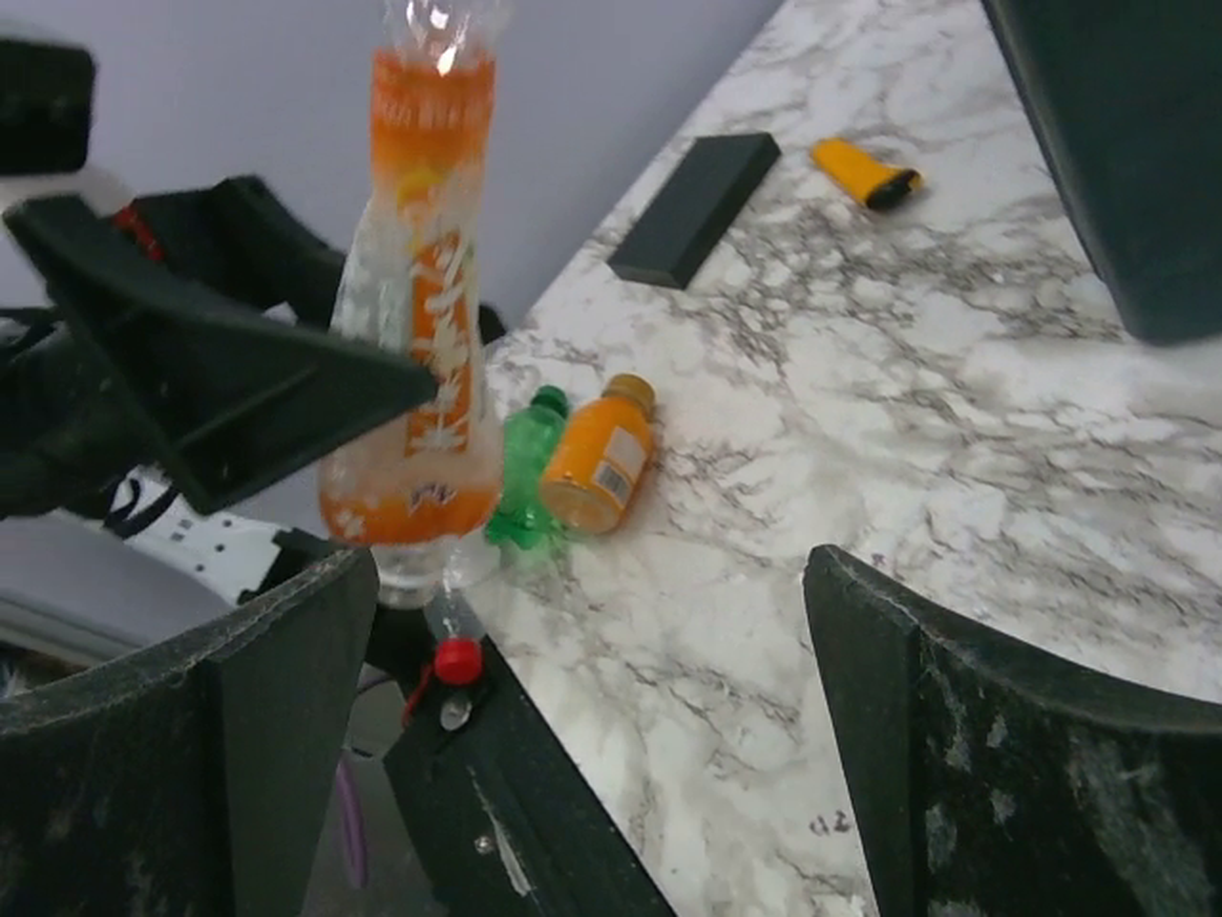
How much does the bottle at 604,449 measure along its longest side? No need to be exact. -> Measured end to end, the bottle at 604,449 is approximately 0.13 meters.
To pick up the bottle at 604,449, how wide is it across? No need to be exact. -> The bottle at 604,449 has a width of 0.06 meters.
Need depth of the bottle at 604,449 from the camera. No need to be exact. -> The distance from the camera to the bottle at 604,449 is 0.52 meters.
